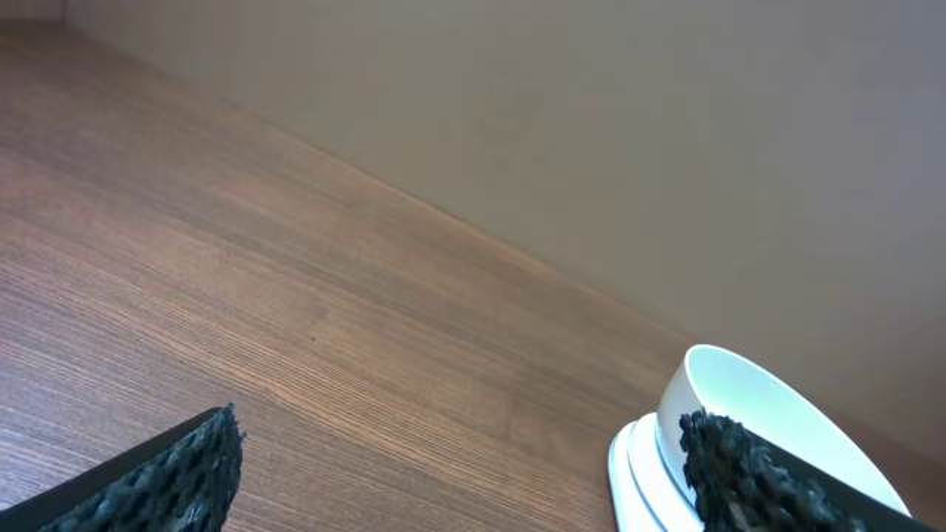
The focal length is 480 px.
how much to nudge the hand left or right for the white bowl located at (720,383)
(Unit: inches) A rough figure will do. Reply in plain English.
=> The TCP must translate sideways to align with the white bowl located at (720,383), by 8 in right.
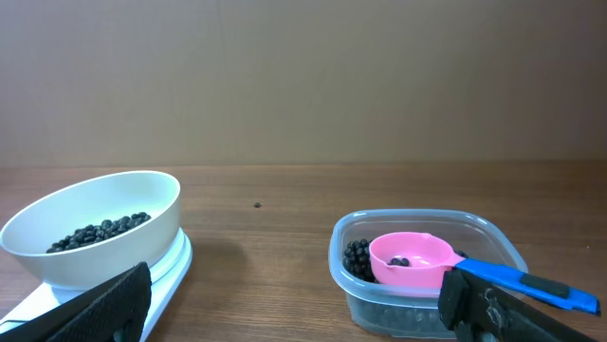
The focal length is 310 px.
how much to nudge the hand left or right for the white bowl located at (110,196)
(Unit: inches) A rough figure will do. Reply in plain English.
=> The TCP must translate sideways to align with the white bowl located at (110,196), by 10 in left.
